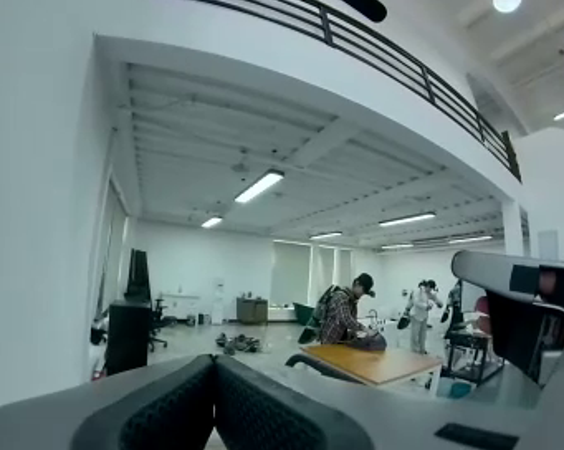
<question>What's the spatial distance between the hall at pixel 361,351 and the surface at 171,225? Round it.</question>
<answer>5.1 meters</answer>
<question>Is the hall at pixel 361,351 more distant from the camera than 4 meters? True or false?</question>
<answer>false</answer>
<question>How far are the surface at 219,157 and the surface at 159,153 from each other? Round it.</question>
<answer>0.8 meters</answer>
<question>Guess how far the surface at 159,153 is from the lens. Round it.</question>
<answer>2.8 meters</answer>
